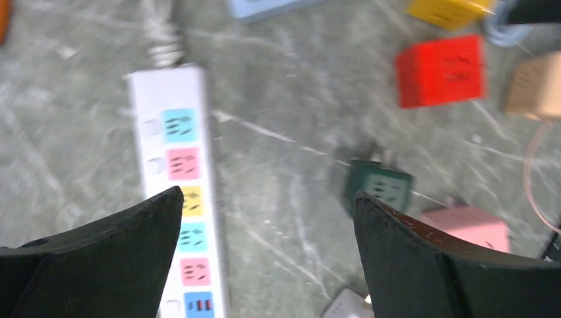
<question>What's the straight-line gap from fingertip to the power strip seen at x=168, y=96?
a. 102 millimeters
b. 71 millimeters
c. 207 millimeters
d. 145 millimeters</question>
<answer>c.</answer>
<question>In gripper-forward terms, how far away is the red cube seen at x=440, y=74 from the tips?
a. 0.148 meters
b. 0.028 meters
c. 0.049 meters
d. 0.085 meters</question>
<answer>a.</answer>
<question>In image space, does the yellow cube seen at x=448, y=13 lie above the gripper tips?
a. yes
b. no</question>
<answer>a.</answer>
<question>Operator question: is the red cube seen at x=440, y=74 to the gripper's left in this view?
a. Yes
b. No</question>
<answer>b.</answer>
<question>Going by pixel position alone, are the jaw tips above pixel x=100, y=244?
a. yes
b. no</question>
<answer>a.</answer>
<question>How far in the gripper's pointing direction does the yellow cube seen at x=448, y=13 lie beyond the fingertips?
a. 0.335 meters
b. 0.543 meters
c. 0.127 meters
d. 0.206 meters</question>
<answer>d.</answer>
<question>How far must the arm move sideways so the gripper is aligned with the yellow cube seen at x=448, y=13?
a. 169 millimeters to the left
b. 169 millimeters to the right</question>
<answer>b.</answer>
